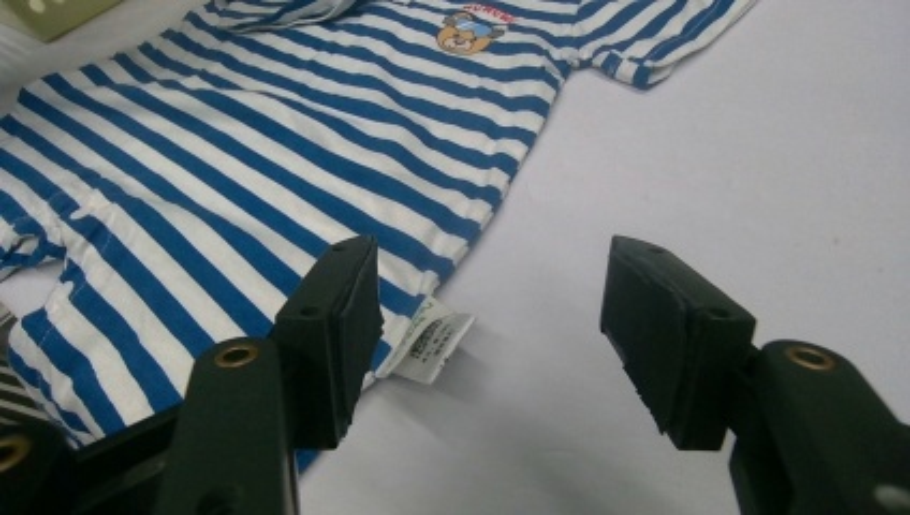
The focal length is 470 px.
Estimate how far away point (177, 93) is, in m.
0.256
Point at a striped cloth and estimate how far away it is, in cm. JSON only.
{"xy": [269, 136], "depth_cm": 22.4}
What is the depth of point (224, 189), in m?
0.211
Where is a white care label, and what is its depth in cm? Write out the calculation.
Location: (441, 327)
Endpoints: (404, 377), (449, 309)
Size in pixels = sqrt((449 - 404)^2 + (377 - 309)^2) = 82 px
Actual size ≈ 2.5 cm
Distance from the camera = focal length * actual size / size in pixels = 470 * 2.5 / 82 = 14.3 cm
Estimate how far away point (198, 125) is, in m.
0.241
